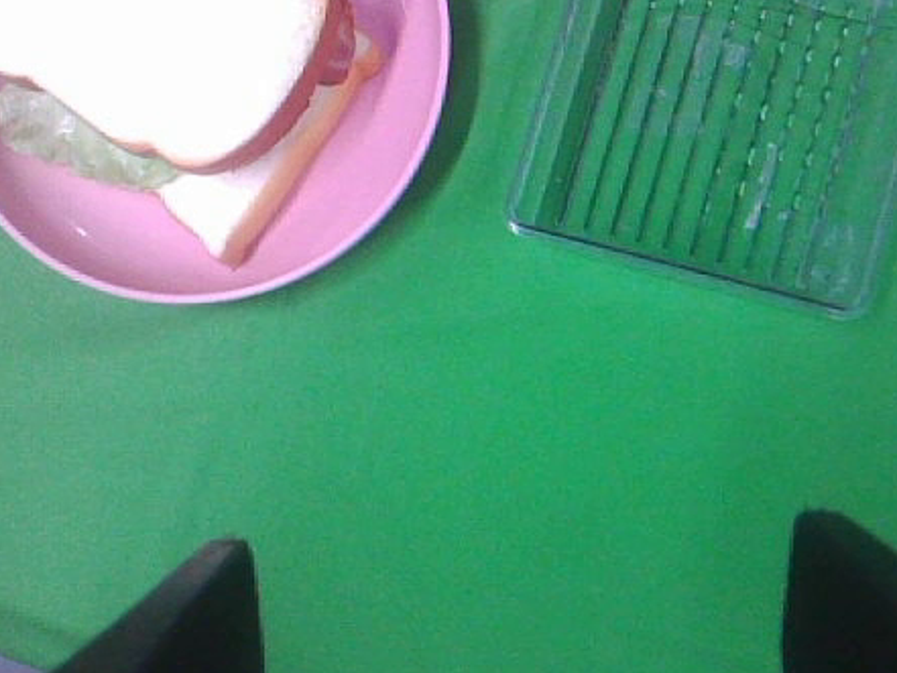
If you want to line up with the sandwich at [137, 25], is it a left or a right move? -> left
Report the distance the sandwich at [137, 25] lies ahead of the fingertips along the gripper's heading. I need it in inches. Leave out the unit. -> 12.5
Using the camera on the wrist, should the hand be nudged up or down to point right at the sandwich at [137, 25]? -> up
